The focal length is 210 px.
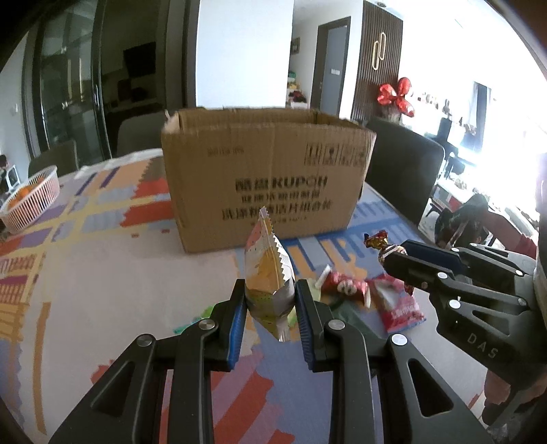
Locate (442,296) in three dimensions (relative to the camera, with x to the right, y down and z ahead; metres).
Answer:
(0.094, 0.035, 0.082)

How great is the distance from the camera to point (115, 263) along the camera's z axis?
22.3 centimetres

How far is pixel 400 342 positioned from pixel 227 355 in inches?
2.57

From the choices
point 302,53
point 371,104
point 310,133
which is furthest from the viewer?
point 302,53

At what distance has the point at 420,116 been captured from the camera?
228.2 cm

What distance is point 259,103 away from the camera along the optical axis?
1216 mm

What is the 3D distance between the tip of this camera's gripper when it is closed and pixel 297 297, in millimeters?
29

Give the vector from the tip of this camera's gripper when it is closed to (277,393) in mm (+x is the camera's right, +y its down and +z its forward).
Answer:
(6, 100, 7)

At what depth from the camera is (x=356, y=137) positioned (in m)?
0.198

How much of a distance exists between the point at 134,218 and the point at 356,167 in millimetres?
339

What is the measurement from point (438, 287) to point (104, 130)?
1790 mm

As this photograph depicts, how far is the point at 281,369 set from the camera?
15.6 centimetres

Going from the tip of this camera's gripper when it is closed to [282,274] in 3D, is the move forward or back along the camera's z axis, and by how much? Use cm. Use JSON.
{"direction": "back", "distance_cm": 3.3}

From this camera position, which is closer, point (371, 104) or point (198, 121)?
point (198, 121)

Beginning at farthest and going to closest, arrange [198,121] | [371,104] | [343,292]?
1. [371,104]
2. [198,121]
3. [343,292]

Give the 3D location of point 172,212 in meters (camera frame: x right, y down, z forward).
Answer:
(-0.160, -0.031, 0.313)

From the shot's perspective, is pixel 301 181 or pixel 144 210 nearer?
pixel 301 181

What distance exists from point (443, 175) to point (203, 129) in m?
4.124

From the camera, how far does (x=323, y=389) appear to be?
14.0 cm

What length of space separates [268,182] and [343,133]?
0.315 feet

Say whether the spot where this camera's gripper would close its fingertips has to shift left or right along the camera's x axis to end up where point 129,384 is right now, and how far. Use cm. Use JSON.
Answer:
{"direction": "left", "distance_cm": 5.0}

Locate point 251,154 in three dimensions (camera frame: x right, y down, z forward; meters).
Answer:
(-0.018, -0.072, 0.185)

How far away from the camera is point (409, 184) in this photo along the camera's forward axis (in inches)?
23.72

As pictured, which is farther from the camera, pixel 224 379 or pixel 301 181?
pixel 301 181

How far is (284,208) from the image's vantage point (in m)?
0.239

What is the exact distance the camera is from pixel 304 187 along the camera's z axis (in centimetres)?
22.6

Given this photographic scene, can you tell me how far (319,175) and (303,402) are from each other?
224mm
